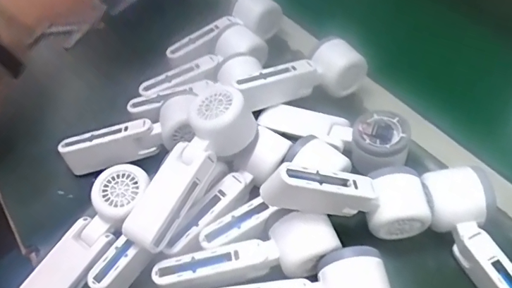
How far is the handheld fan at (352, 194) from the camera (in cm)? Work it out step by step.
Edge pixels: (260, 196), (428, 203)
True span ≈ 15.4 cm
Apparent span = sqrt((428 - 260)^2 + (203 - 196)^2) = 168 px
Focal length ≈ 440 px
Depth = focal length * true span / apparent span = 440 * 15.4 / 168 = 40.3 cm
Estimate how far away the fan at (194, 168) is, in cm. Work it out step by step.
Edge pixels: (242, 95), (126, 236)
True span ≈ 17.3 cm
Apparent span = sqrt((242 - 126)^2 + (236 - 95)^2) = 183 px
Depth = focal length * true span / apparent span = 440 * 17.3 / 183 = 41.6 cm
